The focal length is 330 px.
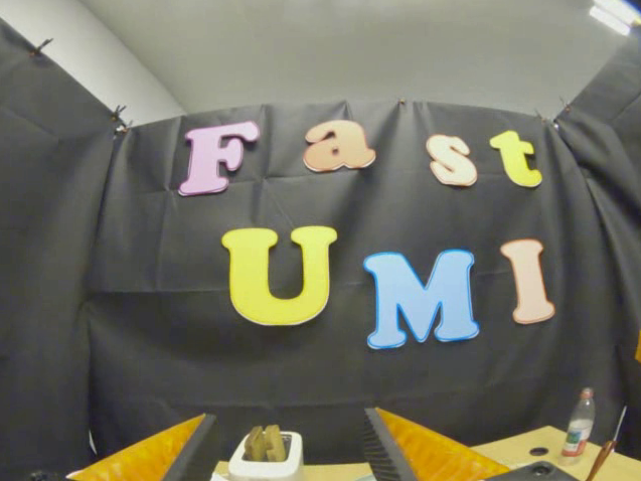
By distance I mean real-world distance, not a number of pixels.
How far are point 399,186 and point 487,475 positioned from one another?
1.053 metres

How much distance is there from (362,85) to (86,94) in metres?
2.330

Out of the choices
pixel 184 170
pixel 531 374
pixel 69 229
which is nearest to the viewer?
pixel 531 374

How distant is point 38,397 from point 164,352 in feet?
1.561

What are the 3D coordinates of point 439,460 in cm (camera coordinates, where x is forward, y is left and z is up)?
(8.6, -4.7, -8.9)

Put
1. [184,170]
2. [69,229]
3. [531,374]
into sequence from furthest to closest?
[184,170] → [69,229] → [531,374]

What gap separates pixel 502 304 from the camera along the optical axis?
0.905 metres

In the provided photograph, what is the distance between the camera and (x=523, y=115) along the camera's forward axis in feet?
3.862

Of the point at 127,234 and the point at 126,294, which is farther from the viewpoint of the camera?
the point at 127,234

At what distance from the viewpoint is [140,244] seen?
1017 millimetres

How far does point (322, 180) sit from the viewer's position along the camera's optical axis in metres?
1.082

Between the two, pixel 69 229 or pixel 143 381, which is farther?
pixel 69 229

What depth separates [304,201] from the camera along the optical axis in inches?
41.48

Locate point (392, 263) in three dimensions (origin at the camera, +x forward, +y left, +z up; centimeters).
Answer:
(96.3, -22.2, -7.5)

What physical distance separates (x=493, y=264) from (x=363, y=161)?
0.592 metres

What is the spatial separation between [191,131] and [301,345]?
1.069 meters

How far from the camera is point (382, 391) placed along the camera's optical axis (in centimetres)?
83.7

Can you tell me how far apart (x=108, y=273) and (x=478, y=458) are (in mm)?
1206

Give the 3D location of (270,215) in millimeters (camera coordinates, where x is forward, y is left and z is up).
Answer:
(1040, 163, 93)

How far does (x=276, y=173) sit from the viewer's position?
1110mm

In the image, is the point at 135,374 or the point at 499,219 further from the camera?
the point at 499,219

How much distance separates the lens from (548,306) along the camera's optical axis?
33.38 inches

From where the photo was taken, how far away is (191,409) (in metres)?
0.792
